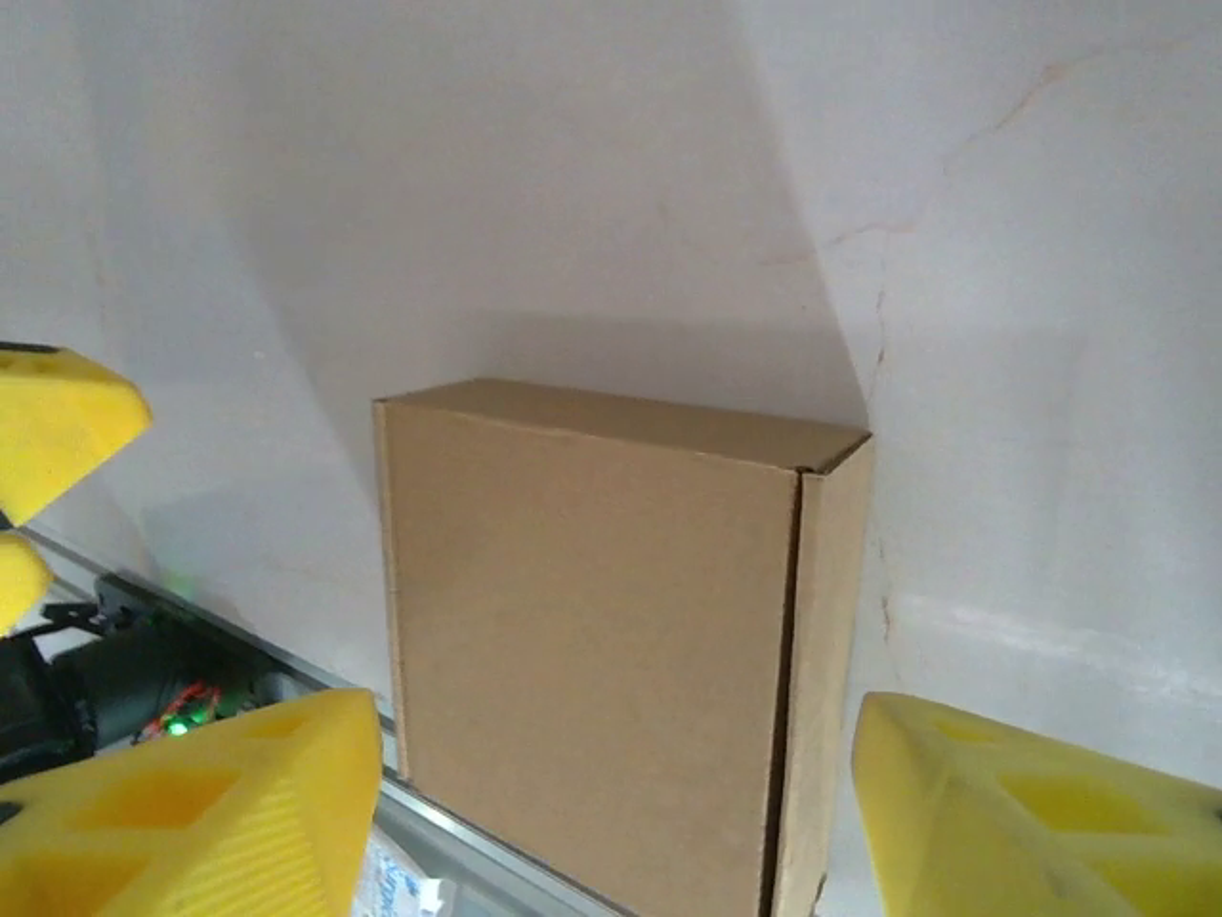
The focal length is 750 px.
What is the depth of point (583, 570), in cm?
21.6
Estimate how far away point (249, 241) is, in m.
0.357
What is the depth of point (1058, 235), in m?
0.178
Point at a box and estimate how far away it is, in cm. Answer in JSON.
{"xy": [621, 574], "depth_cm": 20.8}
